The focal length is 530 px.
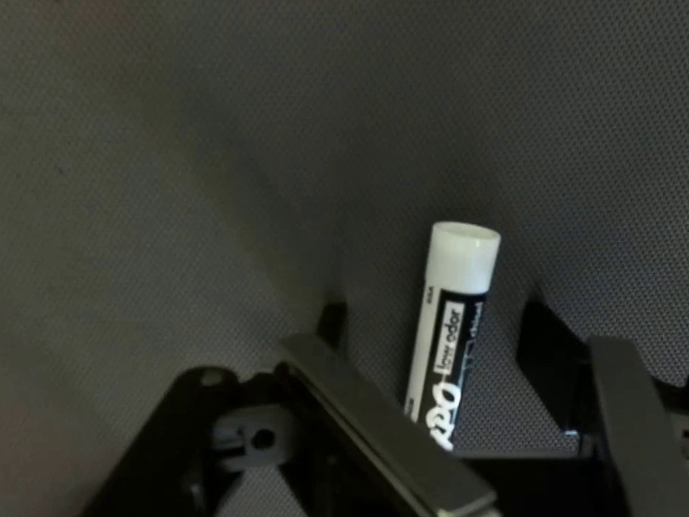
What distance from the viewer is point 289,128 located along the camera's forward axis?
0.488 ft

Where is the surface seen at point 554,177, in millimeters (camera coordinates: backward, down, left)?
(-158, -24, -62)

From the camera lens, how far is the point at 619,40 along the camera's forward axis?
14.8cm

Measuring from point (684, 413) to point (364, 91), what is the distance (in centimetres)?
11.0

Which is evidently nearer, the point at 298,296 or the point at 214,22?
the point at 214,22

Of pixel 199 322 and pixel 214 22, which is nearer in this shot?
pixel 214 22

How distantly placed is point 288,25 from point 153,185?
58mm

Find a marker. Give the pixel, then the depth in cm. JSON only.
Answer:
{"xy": [450, 337], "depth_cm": 14.7}

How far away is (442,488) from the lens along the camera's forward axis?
7.4 centimetres

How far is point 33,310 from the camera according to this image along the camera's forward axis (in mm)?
157

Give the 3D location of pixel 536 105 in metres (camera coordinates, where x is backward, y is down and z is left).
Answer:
(-0.152, -0.044, -0.055)

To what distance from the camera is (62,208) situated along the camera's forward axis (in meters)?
0.15

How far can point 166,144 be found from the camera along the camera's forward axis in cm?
14.7

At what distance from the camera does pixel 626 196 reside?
6.32 inches

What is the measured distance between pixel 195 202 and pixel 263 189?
2.0 cm

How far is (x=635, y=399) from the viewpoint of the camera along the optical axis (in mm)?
105
